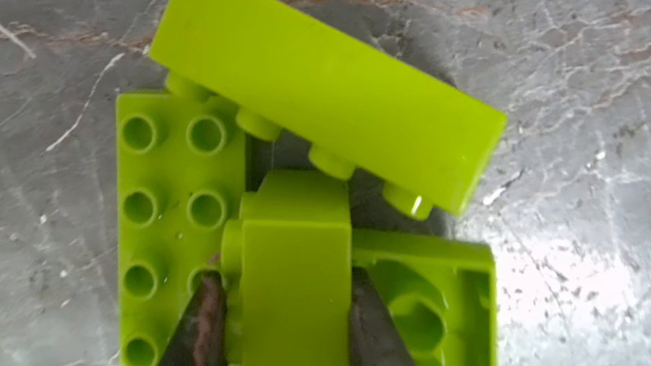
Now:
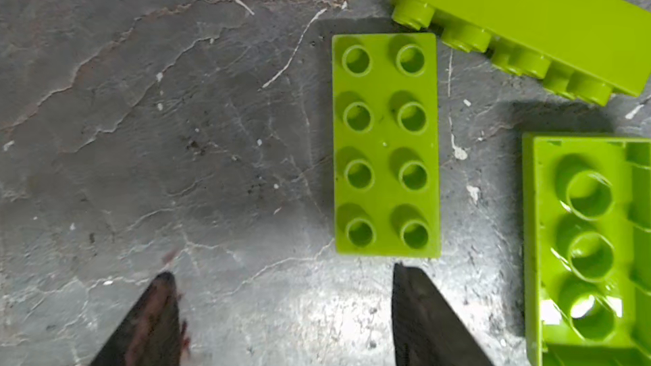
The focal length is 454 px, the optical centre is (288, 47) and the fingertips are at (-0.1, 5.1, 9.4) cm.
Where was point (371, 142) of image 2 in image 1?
[153, 239]
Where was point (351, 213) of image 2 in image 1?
[130, 325]
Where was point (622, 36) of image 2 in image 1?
[439, 133]
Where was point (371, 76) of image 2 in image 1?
[155, 154]
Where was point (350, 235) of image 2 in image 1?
[128, 353]
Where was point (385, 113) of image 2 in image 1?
[170, 202]
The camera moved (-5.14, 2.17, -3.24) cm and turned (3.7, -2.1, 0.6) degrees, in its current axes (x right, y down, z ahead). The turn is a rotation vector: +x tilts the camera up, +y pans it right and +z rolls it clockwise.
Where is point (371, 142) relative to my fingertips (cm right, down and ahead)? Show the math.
In image 1: (153, 239)
Lens distortion: small
With the camera's turn undone = (153, 239) rotated by (-3.7, 2.1, -0.6) degrees = (169, 274)
Shift in x = 169 - 371 = -202 px
Pixels from centre = 169 - 288 = -119 px
Depth = (focal length * move right - pixels from centre * move ahead) / shift = (454 * (-5.14) - (-119) * (-3.24)) / (-202) = (-2333.56 - 385.56) / (-202) = -2719.12 / (-202) = 13.5 cm
Right of the camera = (x - centre x) * depth / focal length = (371 - 288) * 13.5 / 454 = 2.5 cm
Down from the camera = (y - centre y) * depth / focal length = (142 - 47) * 13.5 / 454 = 2.8 cm
Offset = (right, down, depth) - fingertips = (2.5, 2.8, 13.5) - (-0.1, 5.1, 9.4) = (2.6, -2.3, 4.1) cm
Between the fingers? no
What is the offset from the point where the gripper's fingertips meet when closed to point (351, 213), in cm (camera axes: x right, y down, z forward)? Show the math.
In image 1: (130, 325)
Lens distortion: small
With the camera's turn undone = (130, 325) rotated by (-3.7, 2.1, -0.6) degrees = (145, 365)
Shift in x = 145 - 351 = -206 px
Pixels from centre = 145 - 288 = -143 px
Depth = (focal length * move right - pixels from centre * move ahead) / shift = (454 * (-5.14) - (-143) * (-3.24)) / (-206) = (-2333.56 - 463.32) / (-206) = -2796.88 / (-206) = 13.6 cm
Right of the camera ~ 1.9 cm
Down from the camera ~ 4.6 cm
Offset = (right, down, depth) - fingertips = (1.9, 4.6, 13.6) - (-0.1, 5.1, 9.4) = (2.0, -0.5, 4.2) cm
Between the fingers? no
